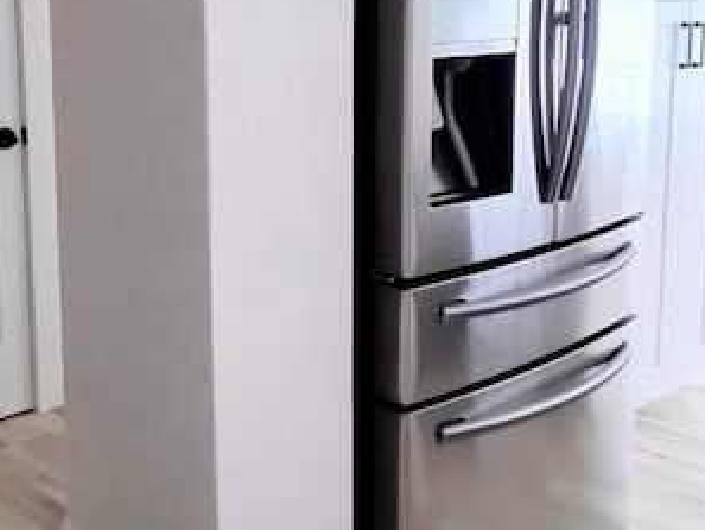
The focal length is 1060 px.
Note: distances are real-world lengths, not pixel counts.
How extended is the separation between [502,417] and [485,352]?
0.47ft

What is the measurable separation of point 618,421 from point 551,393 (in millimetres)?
397

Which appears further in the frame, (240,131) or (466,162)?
(466,162)

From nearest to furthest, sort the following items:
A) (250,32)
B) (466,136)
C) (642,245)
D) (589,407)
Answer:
(250,32) < (466,136) < (589,407) < (642,245)

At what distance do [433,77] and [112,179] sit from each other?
2.12 feet

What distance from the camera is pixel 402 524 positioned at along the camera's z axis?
82.1 inches

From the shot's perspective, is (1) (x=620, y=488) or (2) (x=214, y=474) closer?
(2) (x=214, y=474)

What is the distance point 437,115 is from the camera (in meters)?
2.04

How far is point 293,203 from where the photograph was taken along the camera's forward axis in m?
1.82

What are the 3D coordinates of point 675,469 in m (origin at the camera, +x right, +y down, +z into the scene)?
(0.93, 0.59, 3.25)

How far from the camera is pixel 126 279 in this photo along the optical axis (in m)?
2.03

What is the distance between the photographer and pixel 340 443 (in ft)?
6.57

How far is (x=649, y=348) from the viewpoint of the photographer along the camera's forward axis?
3534 mm

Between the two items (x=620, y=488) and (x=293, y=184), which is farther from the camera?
(x=620, y=488)

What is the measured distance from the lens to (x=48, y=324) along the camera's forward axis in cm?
350

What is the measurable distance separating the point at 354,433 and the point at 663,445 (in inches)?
64.2

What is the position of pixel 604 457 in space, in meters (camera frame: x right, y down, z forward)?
(0.58, 0.44, 2.58)

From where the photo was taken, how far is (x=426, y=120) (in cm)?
191

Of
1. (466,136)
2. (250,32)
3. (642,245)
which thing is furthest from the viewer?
(642,245)

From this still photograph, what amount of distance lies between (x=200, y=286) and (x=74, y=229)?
1.92 feet

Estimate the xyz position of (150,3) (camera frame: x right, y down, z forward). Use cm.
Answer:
(-35, -45, 178)

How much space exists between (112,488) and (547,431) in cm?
94

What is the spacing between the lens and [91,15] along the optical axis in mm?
2005
